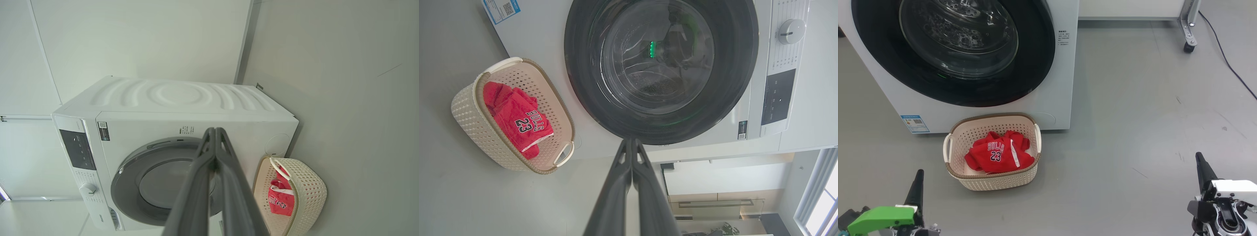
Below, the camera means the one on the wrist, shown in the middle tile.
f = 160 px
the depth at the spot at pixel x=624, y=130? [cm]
44.5 cm
